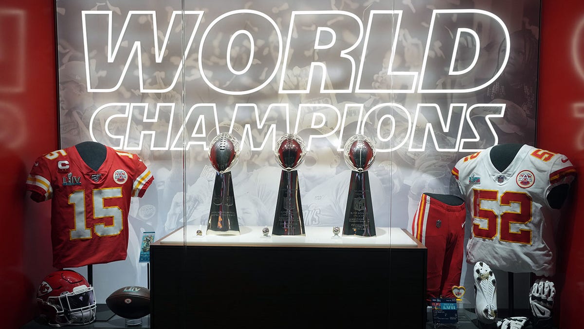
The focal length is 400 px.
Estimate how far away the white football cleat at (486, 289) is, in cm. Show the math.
Endpoints: (483, 262), (487, 324)
True size ≈ 27.5 cm
Apparent size = √((487 − 483)² + (324 − 262)²) = 62 px
Depth = focal length × true size ÷ apparent size = 400 × 27.5 ÷ 62 = 177.4 cm
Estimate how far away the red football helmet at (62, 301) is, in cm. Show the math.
Endpoints: (36, 298), (95, 298)
True size ≈ 27.3 cm
Apparent size = 95 − 36 = 59 px
Depth = focal length × true size ÷ apparent size = 400 × 27.3 ÷ 59 = 185.1 cm
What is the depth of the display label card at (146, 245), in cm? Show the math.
Endpoints: (149, 231), (144, 263)
True size ≈ 15.6 cm
Apparent size = √((149 − 144)² + (263 − 231)²) = 32 px
Depth = focal length × true size ÷ apparent size = 400 × 15.6 ÷ 32 = 195.0 cm
